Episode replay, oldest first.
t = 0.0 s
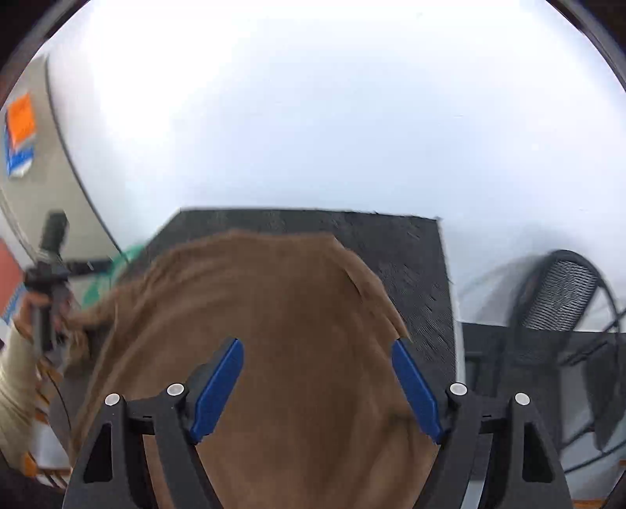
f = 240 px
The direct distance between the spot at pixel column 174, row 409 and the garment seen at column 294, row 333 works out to 0.278 m.
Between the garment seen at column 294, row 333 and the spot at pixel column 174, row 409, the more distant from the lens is the garment seen at column 294, row 333.
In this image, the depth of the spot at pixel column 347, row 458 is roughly 0.203 m.
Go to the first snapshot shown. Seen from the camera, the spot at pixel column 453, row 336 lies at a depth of 0.299 m.
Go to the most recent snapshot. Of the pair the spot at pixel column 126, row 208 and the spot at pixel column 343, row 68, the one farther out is the spot at pixel column 126, row 208.
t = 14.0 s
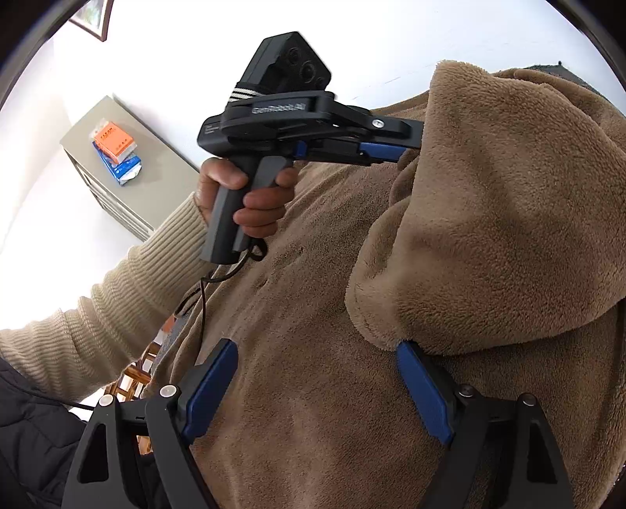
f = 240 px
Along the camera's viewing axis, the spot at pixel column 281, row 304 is 0.192 m out.
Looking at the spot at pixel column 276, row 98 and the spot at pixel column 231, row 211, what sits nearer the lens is the spot at pixel column 276, row 98.
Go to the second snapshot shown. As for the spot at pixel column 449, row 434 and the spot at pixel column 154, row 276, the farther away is the spot at pixel column 154, row 276.
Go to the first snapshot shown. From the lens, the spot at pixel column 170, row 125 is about 0.409 m away.
